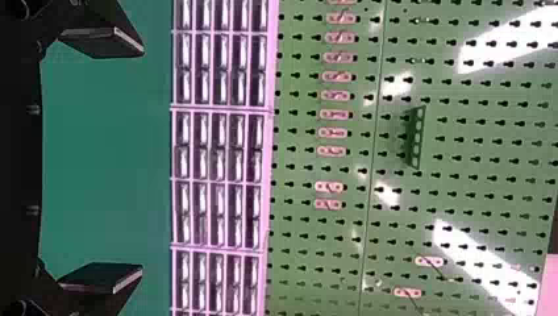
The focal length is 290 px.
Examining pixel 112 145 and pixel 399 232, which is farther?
pixel 399 232

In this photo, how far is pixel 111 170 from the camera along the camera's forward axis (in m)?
0.457

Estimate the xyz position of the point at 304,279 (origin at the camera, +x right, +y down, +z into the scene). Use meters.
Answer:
(0.072, 0.352, 0.838)

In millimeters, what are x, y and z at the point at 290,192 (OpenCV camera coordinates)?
(28, 92, 808)

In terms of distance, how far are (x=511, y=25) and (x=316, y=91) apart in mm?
521

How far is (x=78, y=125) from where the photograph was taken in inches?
14.95

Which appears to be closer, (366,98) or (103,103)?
(103,103)

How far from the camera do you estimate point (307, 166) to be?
2.658 ft

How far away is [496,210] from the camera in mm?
771

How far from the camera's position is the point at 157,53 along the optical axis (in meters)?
0.577

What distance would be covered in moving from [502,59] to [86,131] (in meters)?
0.933

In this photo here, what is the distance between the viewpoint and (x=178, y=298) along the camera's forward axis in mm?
704

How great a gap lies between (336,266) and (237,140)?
1.558 feet

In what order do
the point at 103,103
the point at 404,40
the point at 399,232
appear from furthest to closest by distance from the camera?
the point at 399,232
the point at 404,40
the point at 103,103

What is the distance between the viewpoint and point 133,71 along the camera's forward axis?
499mm

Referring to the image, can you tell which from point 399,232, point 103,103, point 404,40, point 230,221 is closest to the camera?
point 103,103

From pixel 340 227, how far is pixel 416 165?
265 millimetres

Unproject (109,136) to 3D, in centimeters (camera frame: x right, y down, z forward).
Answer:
(-27.0, -3.8, 44.6)

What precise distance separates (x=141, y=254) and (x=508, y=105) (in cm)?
95.4

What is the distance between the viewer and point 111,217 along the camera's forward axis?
1.530 feet

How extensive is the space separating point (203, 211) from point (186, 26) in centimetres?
41.9

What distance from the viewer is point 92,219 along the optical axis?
0.423 metres

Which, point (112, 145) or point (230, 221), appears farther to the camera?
point (230, 221)
